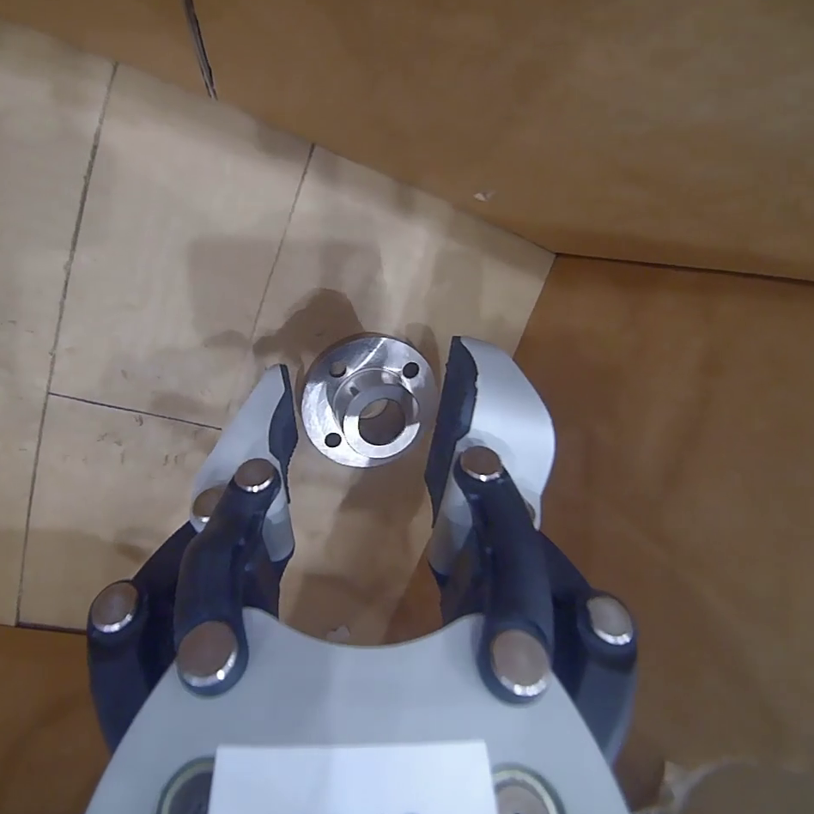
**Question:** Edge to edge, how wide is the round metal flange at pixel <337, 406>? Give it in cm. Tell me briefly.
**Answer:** Approximately 5.5 cm.

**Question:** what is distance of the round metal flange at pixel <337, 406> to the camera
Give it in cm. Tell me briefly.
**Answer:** That's 16.0 cm.

